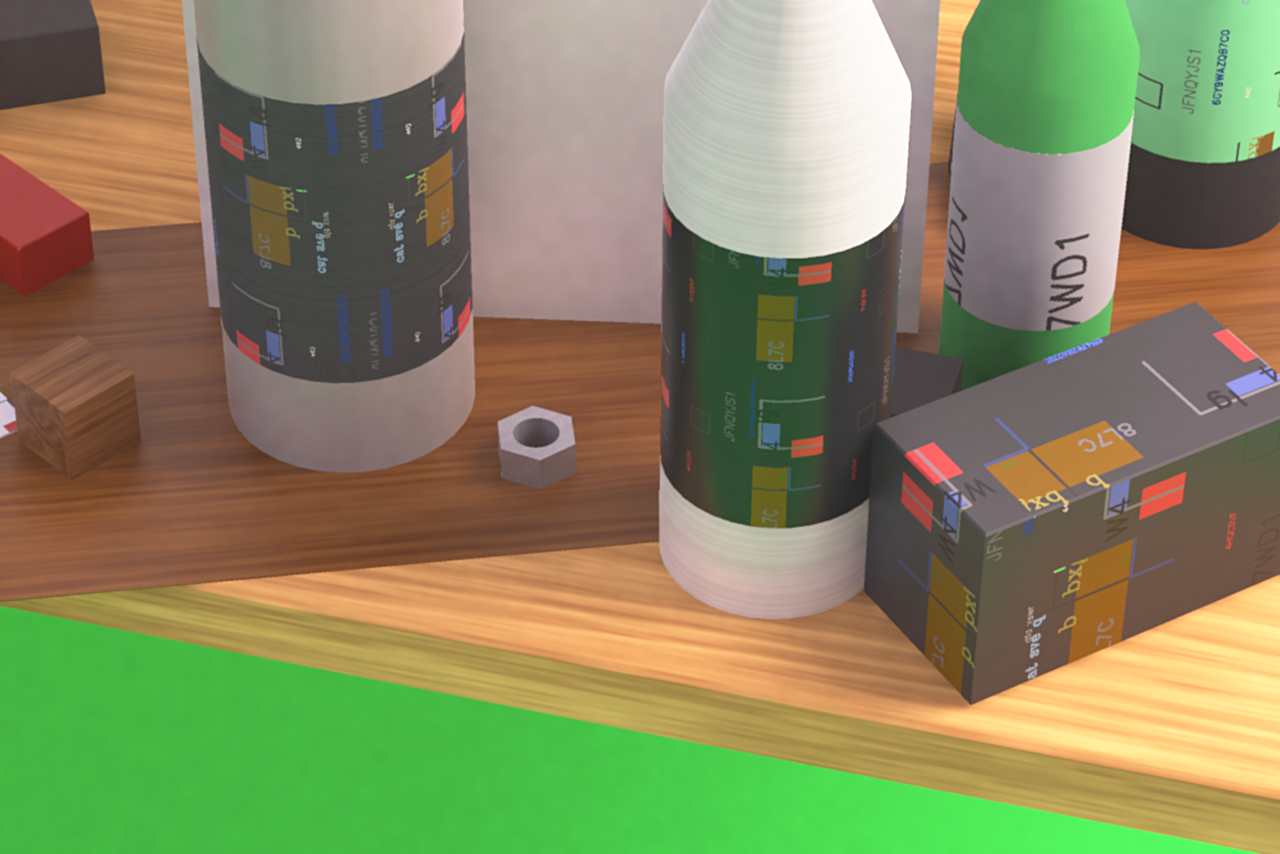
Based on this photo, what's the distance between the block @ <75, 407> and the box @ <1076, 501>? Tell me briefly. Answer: 0.35 m
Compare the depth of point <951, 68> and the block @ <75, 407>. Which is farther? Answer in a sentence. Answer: Point <951, 68> lies farther out.
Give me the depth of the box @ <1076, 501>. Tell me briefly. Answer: About 1.15 m.
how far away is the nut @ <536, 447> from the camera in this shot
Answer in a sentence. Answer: Its depth is about 1.28 m.
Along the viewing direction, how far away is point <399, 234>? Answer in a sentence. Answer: Its depth is about 1.21 m.
